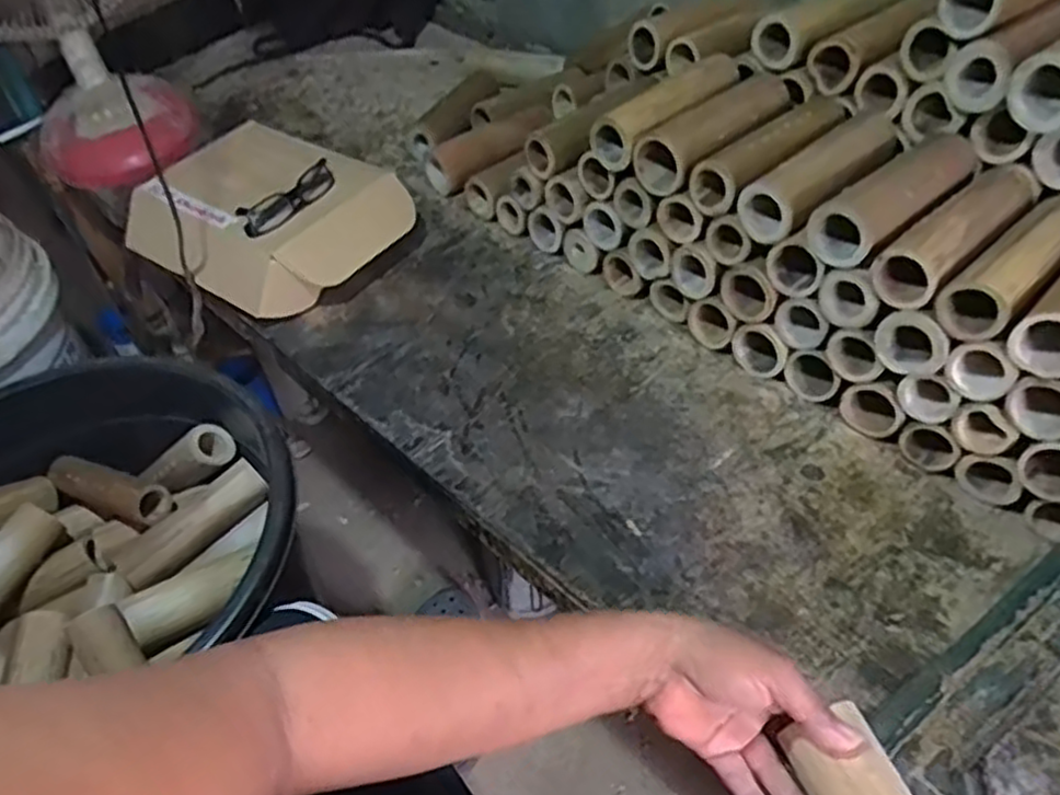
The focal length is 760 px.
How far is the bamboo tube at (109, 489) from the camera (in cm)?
87.5
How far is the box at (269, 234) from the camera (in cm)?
93.1
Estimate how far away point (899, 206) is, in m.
0.65
